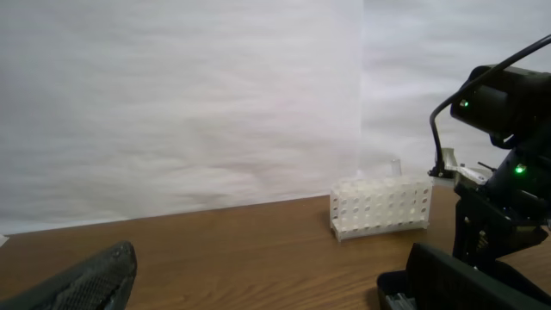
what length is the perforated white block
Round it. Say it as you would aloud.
Eighteen centimetres
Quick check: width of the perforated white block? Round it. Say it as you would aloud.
Ten centimetres
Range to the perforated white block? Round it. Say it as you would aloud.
Fifty-one centimetres
